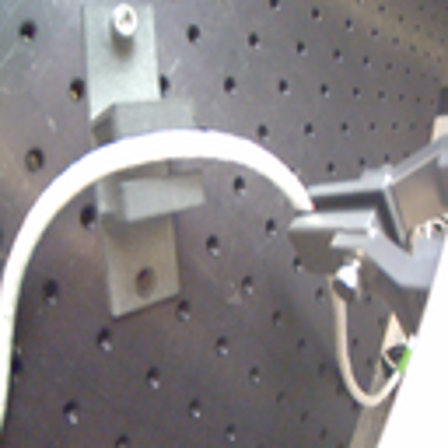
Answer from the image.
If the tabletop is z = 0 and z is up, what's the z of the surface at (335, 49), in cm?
Relative to the tabletop, the height of the surface at (335, 49) is 0.0 centimeters.
